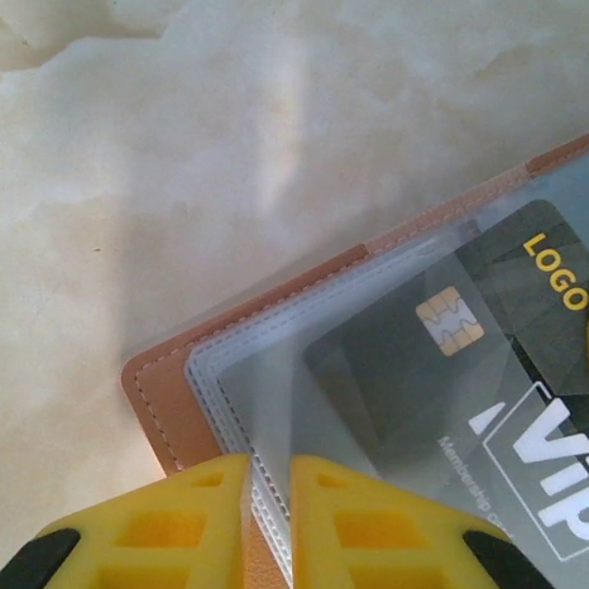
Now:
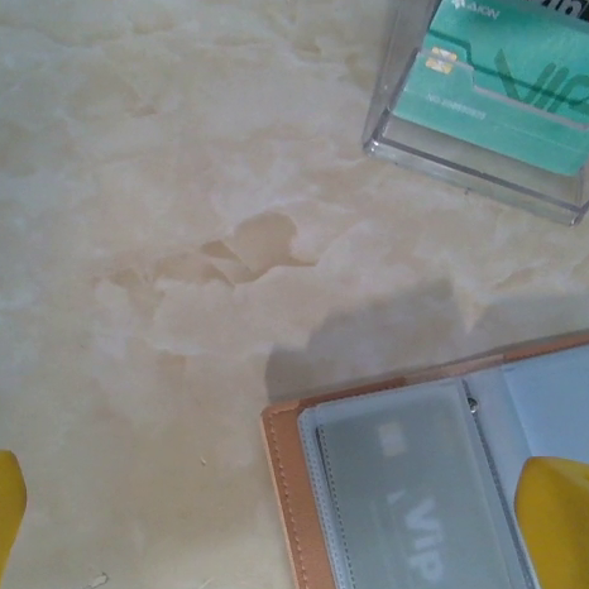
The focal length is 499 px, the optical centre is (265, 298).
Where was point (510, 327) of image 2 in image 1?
[496, 142]
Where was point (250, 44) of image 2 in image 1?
out of view
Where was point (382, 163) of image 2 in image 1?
out of view
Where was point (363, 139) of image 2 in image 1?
out of view
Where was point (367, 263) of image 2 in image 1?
[257, 33]
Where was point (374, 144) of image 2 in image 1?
out of view
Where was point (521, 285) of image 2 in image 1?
[513, 72]
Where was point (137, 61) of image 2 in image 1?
out of view
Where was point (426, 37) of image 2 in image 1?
out of view
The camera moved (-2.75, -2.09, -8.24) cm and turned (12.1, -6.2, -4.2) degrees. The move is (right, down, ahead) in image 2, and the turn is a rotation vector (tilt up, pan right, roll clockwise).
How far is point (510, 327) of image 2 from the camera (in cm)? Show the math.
Match in image 1: (496, 142)
Lens distortion: small
Without the rotation = (496, 142) rotated by (-12.1, 6.2, 4.2) degrees = (562, 266)
Shift in y = 266 - 327 = -61 px
Pixels from centre = 266 - 298 = -32 px
Depth = (focal length · move down - pixels from centre · move ahead) / shift = (499 · (-2.09) - (-32) · (-8.24)) / (-61) = (-1042.91 - 263.68) / (-61) = -1306.59 / (-61) = 21.4 cm
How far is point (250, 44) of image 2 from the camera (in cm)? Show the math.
Match in image 1: out of view, so can't triangulate
Depth by eye ≈ 23.2 cm
